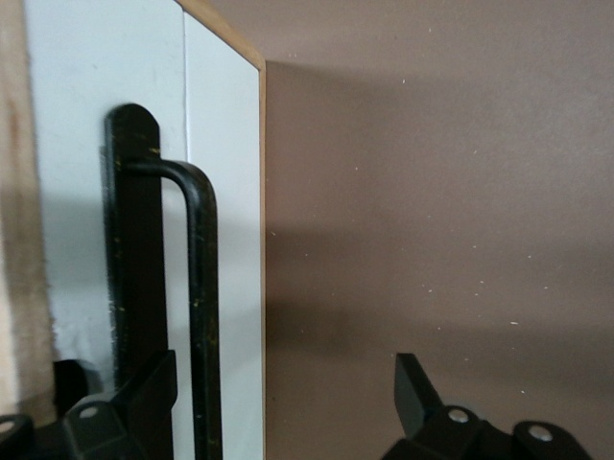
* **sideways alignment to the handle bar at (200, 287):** left by 0.031 m
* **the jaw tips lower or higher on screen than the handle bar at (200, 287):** lower
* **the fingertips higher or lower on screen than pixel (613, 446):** higher
